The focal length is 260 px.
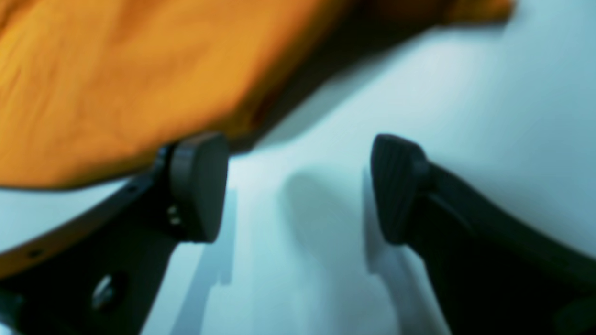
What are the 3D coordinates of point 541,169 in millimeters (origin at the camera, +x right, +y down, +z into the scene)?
(114, 1, 121)

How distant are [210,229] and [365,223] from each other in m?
0.080

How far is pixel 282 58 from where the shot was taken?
14.5cm

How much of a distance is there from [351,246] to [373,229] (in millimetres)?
15

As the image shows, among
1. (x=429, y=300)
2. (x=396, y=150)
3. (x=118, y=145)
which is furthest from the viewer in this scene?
(x=118, y=145)

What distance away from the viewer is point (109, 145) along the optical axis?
173 mm

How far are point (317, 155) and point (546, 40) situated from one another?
0.127 meters

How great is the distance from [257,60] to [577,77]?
6.27 inches

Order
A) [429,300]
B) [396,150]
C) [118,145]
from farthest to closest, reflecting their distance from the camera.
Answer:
[118,145]
[429,300]
[396,150]

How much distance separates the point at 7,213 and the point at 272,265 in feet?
0.747

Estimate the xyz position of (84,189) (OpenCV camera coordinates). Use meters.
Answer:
(-0.154, 0.016, 0.188)

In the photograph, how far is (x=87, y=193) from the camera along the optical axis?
0.186 m

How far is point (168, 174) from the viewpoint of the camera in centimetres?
7.8

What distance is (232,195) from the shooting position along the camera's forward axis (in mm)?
156

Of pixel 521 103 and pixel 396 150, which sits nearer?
pixel 396 150

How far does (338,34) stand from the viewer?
0.152m

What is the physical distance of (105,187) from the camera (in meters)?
0.182

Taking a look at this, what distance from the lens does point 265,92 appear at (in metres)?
0.152

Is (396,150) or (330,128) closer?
(396,150)

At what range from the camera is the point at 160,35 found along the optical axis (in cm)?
17.6

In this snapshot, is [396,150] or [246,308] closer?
[396,150]

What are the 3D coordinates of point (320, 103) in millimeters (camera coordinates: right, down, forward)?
(13, -36, 150)

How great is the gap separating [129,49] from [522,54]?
236 mm
